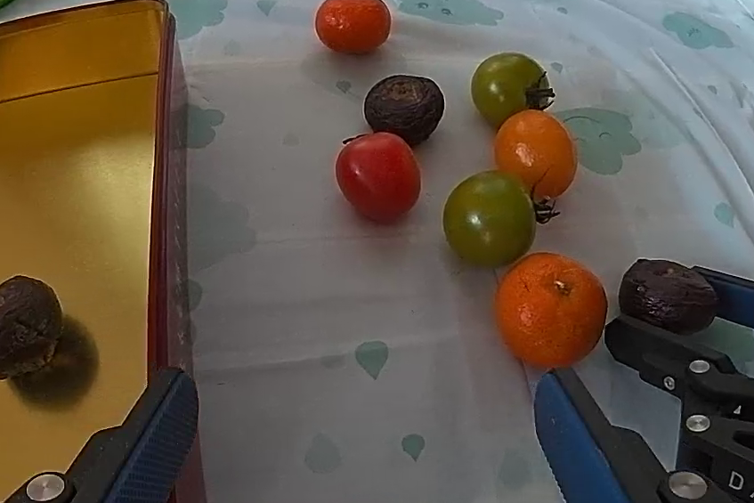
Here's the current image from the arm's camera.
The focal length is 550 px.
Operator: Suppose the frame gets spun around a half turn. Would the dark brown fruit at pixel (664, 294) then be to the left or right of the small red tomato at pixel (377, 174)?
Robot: left
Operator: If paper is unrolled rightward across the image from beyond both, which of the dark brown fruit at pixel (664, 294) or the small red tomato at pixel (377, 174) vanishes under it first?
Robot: the small red tomato
